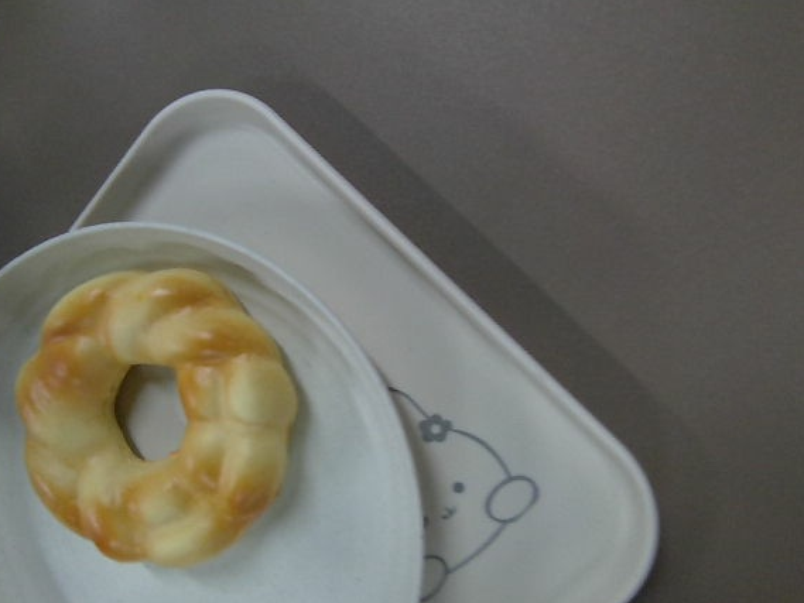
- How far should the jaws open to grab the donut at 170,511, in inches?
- To fit around the donut at 170,511, the fingers should spread 3.9 inches.
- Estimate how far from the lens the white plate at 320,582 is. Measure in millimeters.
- The range from the camera to the white plate at 320,582 is 218 millimeters.
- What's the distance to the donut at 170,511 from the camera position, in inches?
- The donut at 170,511 lies at roughly 8.1 inches from the camera.
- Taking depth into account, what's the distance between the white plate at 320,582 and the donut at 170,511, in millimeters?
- Going straight from the white plate at 320,582 to the donut at 170,511 covers 55 millimeters.
